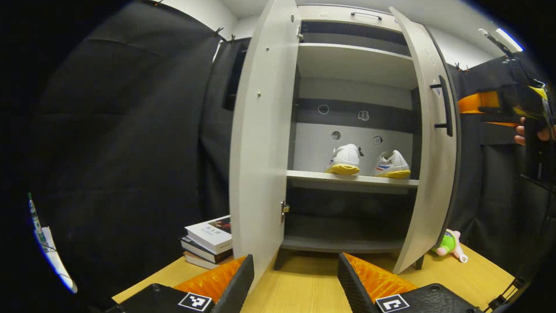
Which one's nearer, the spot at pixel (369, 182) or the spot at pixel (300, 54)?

The spot at pixel (369, 182) is closer.

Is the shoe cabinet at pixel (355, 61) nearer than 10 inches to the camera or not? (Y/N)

N

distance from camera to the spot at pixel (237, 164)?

8 inches, roughly.

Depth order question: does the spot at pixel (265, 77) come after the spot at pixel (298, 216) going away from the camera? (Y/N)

N

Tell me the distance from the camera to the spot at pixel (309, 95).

It's about 27 inches away.

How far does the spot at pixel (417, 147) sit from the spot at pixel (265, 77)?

Looks like 24 inches.

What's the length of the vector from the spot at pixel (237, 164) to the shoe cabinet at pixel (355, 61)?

About 22 inches, straight-line.

